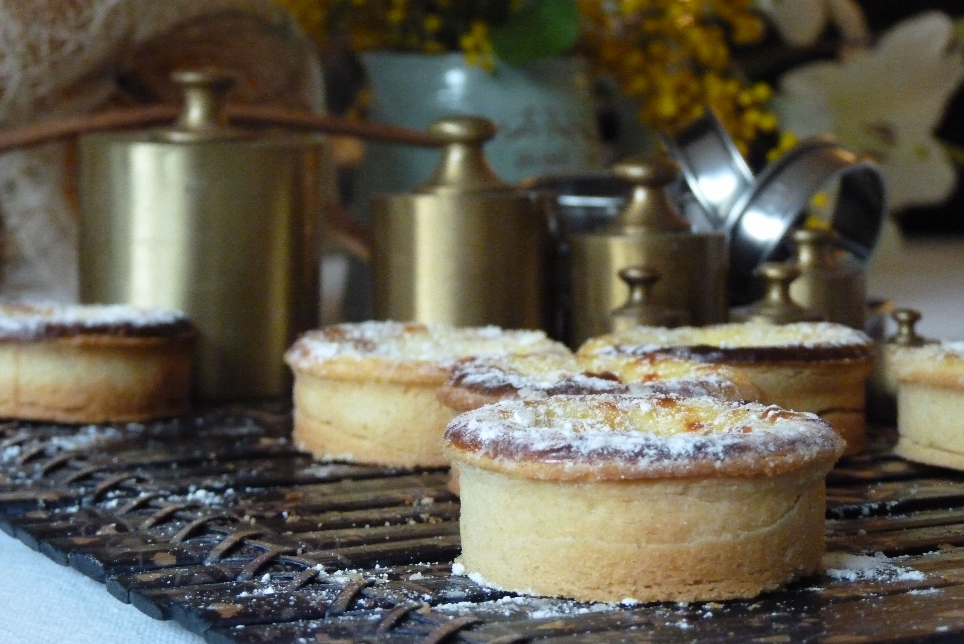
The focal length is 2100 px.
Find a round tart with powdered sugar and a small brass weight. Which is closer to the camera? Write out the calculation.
Round tart with powdered sugar: at (640, 496), depth: about 48.6 cm
Small brass weight: at (461, 242), depth: about 68.4 cm
Depths: 48.6 < 68.4
Closer to the camera: round tart with powdered sugar
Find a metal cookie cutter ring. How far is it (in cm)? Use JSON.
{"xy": [793, 198], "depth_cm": 69.3}
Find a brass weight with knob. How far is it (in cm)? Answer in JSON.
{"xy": [210, 233], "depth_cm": 69.9}
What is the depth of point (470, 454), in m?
0.498
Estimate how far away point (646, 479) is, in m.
0.484
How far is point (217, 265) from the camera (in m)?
0.700
